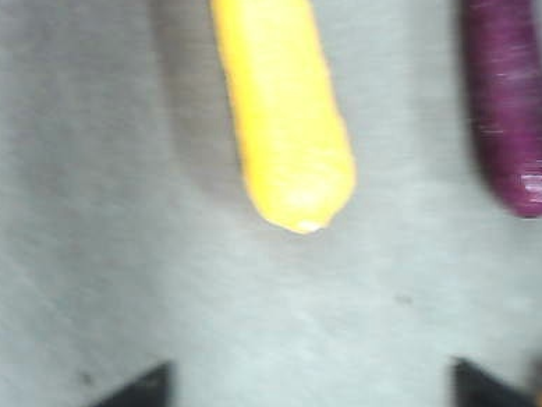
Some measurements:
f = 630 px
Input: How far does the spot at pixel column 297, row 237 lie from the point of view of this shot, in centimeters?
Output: Approx. 29.5 centimeters.
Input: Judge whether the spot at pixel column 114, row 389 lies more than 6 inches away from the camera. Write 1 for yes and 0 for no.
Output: 1
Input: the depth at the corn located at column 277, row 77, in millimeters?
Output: Approx. 268 millimeters.
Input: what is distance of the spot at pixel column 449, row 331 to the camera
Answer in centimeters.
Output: Approx. 30.2 centimeters.
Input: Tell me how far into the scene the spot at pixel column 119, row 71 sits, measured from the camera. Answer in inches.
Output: Approx. 11.4 inches.
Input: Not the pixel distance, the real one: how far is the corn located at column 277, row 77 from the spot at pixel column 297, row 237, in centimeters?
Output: Approx. 7.4 centimeters.
